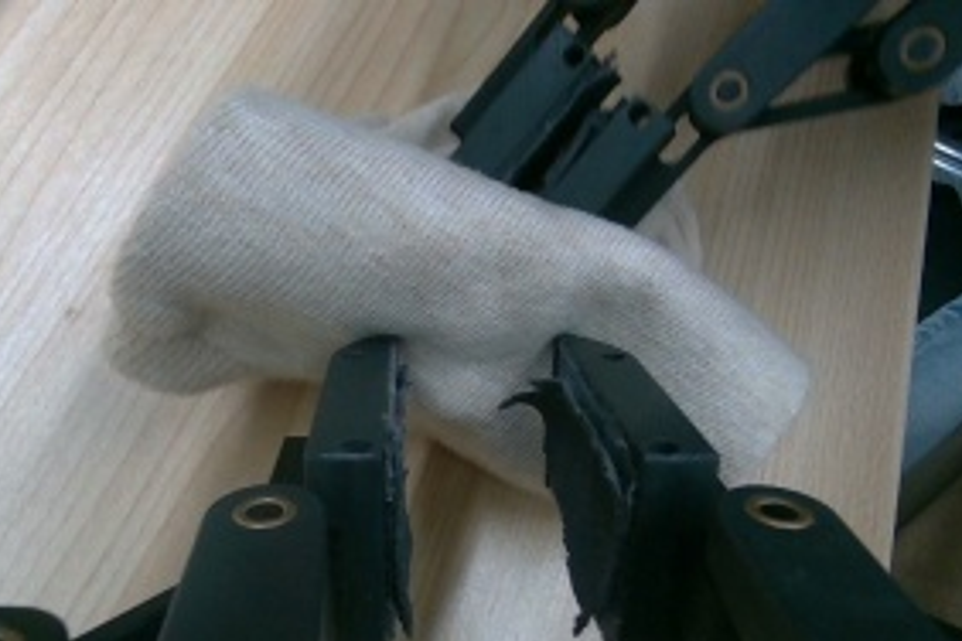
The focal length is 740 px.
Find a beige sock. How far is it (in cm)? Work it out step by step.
Location: (452, 298)
Endpoints: (145, 199), (807, 378)
Span in the image = √((807 - 145)² + (378 - 199)²) = 686 px
Actual span ≈ 8.3 cm
Depth = focal length × actual span / span in the image = 740 × 8.3 / 686 = 9.0 cm
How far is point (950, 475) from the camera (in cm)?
22.3
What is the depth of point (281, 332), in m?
0.092
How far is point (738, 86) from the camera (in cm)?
10.1
